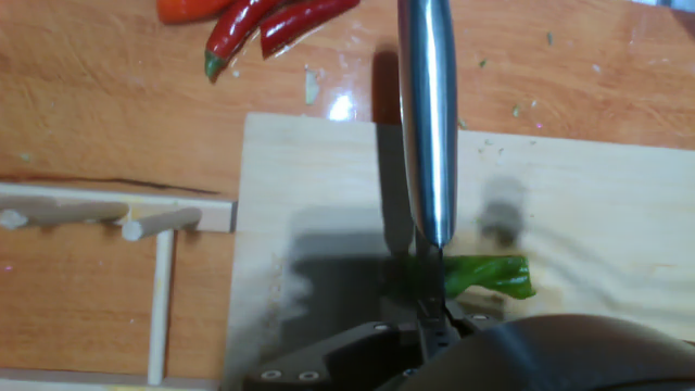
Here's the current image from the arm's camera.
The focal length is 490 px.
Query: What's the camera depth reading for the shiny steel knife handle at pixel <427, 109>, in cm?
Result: ~16.6 cm
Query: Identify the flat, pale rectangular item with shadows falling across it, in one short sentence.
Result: It is a light wooden cutting board.
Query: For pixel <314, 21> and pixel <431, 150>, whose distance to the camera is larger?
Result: pixel <314, 21>
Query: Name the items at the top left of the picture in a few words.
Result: Red peppers
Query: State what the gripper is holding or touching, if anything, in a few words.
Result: A knife with a shiny metal handle
